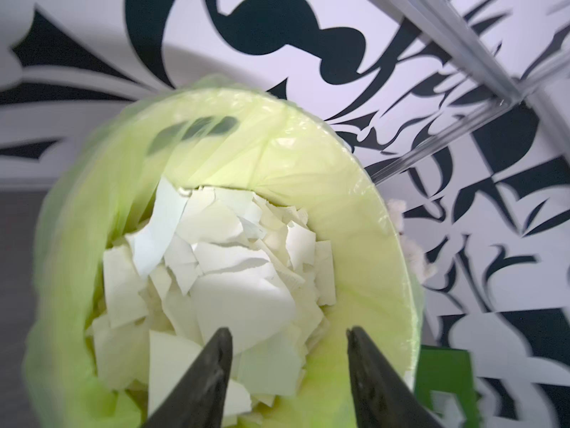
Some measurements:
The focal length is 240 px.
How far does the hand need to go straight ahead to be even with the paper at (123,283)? About 7.4 centimeters along the axis.
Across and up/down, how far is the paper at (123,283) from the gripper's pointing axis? The gripper should go 12.2 centimeters to the left and 4.2 centimeters down.
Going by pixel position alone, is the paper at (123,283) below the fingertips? No.
